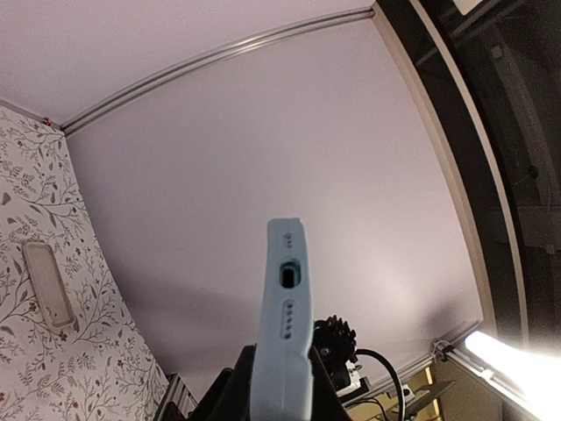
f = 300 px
[request] Where along the depth axis is the spot at pixel x=320, y=147, counting from the camera? Reply in plain English.
[reply] Its depth is about 74.0cm.
[request] Work out how far the spot at pixel x=466, y=281 is from the camera's viewpoint. Reply in plain English.
[reply] It's about 78.6cm away.
[request] Going by depth from the camera, is the spot at pixel x=426, y=77 the nearer one relative to the spot at pixel x=131, y=135?
[reply] no
[request] does the spot at pixel x=470, y=296 sit further than 40cm away from the lens
[reply] yes
